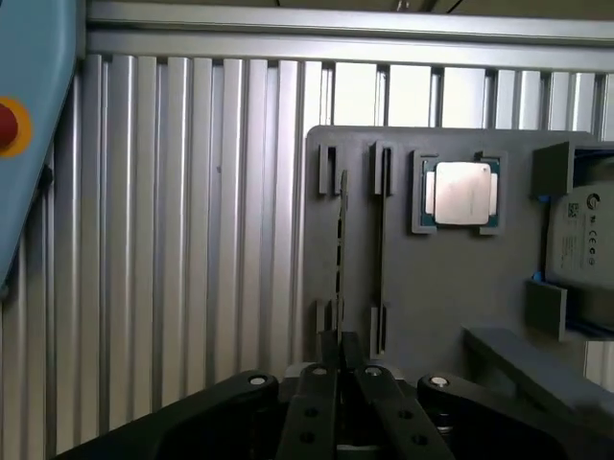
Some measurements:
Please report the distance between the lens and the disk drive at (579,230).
Roughly 23.3 cm.
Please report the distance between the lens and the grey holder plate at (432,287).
Roughly 27.1 cm.
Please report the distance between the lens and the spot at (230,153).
Roughly 27.5 cm.
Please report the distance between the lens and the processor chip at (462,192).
Roughly 25.5 cm.
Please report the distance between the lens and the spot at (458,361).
Roughly 27.4 cm.
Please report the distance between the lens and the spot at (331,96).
Roughly 27.5 cm.
